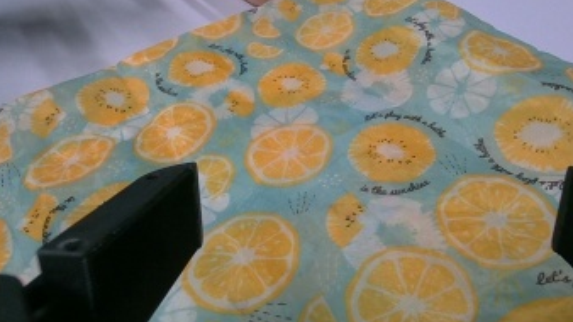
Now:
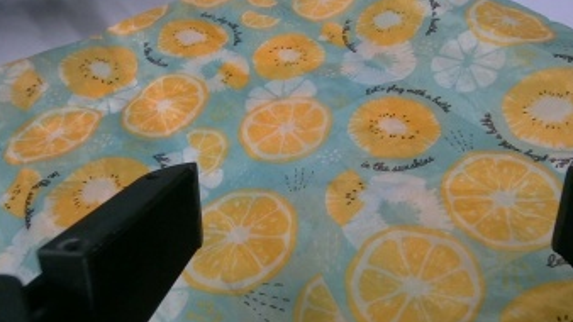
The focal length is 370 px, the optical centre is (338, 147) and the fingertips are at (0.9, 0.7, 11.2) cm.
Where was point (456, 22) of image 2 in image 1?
[450, 52]
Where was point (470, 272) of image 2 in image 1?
[464, 289]
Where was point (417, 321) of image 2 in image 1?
out of view
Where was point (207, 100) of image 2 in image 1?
[214, 127]
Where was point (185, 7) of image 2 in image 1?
[194, 39]
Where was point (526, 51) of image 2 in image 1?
[516, 80]
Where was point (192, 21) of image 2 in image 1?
[201, 52]
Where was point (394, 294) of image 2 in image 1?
[391, 311]
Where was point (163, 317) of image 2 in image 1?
out of view
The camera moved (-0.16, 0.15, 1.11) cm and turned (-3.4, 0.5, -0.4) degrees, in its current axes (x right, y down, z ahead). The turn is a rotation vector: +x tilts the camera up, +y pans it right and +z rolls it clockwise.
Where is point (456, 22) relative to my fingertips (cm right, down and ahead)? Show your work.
Same point in image 1: (450, 52)
Lens distortion: small
Without the rotation = (450, 52) rotated by (3.4, -0.5, 0.4) degrees = (449, 29)
Disparity in x = 449 - 456 = -7 px, too small to triangulate
Depth ≈ 24.1 cm
Right of the camera = (x - centre x) · depth / focal length = (456 - 338) · 24.1 / 370 = 7.7 cm
Down from the camera = (y - centre y) · depth / focal length = (22 - 147) · 24.1 / 370 = -8.1 cm
From the fingertips = (right, down, depth) - fingertips = (7.7, -8.1, 24.1) - (0.9, 0.7, 11.2) = (6.8, -8.8, 12.9) cm
Between the fingers? no
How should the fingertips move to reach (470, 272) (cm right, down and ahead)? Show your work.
Same point in image 1: (464, 289)
Lens distortion: small
Without the rotation = (464, 289) rotated by (3.4, -0.5, 0.4) degrees = (457, 265)
Disparity in x = 457 - 470 = -13 px
Pixels from centre = 457 - 338 = 119 px
Depth = (focal length · move right - pixels from centre · move ahead) / disparity = (370 · (-0.16) - 119 · 1.11) / (-13) = (-59.2 - 132.09) / (-13) = -191.29 / (-13) = 14.7 cm
Right of the camera = (x - centre x) · depth / focal length = (470 - 338) · 14.7 / 370 = 5.2 cm
Down from the camera = (y - centre y) · depth / focal length = (272 - 147) · 14.7 / 370 = 5.0 cm
From the fingertips = (right, down, depth) - fingertips = (5.2, 5.0, 14.7) - (0.9, 0.7, 11.2) = (4.3, 4.3, 3.5) cm
Between the fingers? no
